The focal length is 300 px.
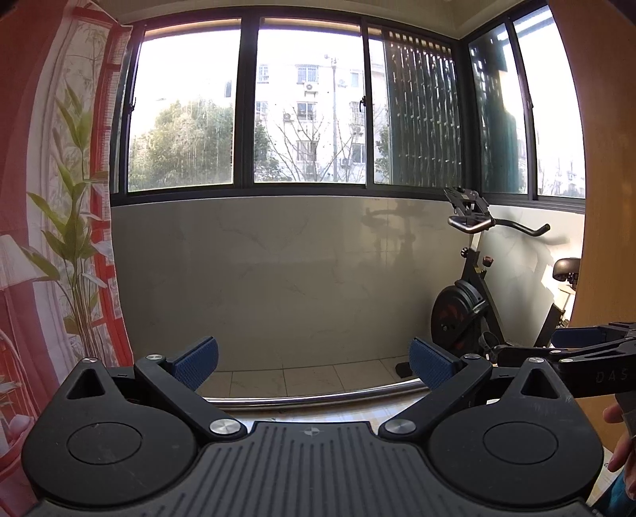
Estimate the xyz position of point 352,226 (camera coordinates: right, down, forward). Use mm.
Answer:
(210, -228, 1586)

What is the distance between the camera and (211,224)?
1472 mm

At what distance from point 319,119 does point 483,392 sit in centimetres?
178.0

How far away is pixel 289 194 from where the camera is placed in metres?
1.530

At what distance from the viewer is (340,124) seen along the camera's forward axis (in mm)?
1627

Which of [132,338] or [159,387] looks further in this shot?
[132,338]

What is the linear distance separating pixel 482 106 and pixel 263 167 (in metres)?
1.568

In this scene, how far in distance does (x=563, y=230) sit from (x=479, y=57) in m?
1.439

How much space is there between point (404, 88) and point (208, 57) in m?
1.286

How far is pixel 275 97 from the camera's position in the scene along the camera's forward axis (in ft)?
5.048

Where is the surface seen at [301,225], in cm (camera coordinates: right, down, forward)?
(-6.3, -22.7, 154.4)

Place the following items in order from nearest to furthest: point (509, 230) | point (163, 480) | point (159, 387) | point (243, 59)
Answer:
1. point (163, 480)
2. point (159, 387)
3. point (509, 230)
4. point (243, 59)

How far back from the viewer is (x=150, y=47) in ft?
4.350

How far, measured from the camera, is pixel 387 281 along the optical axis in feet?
5.489

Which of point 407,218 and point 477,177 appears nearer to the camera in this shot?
point 407,218

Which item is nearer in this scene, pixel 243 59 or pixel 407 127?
pixel 243 59

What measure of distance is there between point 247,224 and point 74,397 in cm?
148.8

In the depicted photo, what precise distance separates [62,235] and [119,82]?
1.453 meters

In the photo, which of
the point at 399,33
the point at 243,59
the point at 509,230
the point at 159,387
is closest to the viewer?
the point at 159,387

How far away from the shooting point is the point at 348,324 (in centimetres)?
168.6

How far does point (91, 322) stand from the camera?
754 millimetres

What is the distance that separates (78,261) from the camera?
0.706m

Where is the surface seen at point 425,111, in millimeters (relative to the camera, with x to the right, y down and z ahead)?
(768, -1073, 1728)
